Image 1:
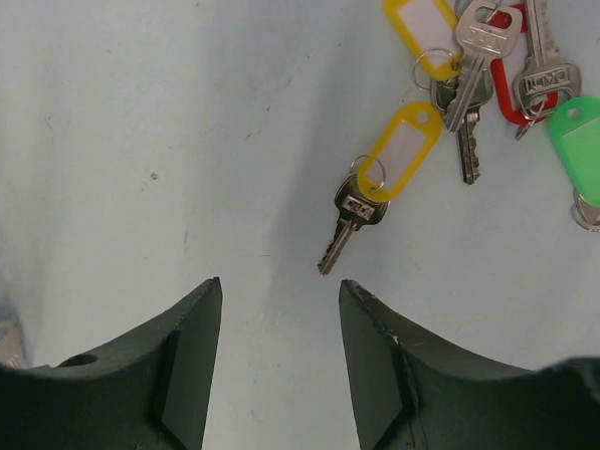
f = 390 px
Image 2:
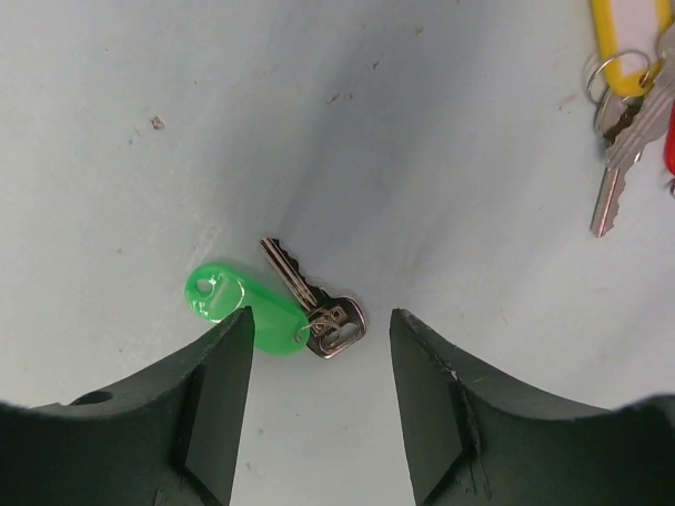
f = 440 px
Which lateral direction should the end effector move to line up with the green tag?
left
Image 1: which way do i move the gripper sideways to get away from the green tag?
left
